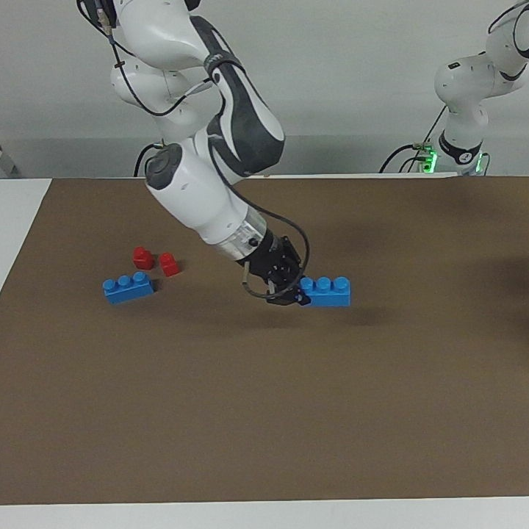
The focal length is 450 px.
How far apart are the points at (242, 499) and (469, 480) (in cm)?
40.0
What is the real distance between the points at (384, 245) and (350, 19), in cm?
89.1
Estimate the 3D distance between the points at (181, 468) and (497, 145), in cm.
179.9
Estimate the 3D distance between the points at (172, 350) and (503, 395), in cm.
68.1
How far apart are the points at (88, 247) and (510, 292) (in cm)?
100.5
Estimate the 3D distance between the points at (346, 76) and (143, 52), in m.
1.118
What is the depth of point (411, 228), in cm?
114.4
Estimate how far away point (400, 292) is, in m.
1.037
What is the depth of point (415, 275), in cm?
106.0
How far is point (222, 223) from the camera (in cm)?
64.1
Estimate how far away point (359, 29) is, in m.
1.548
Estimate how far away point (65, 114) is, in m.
1.764
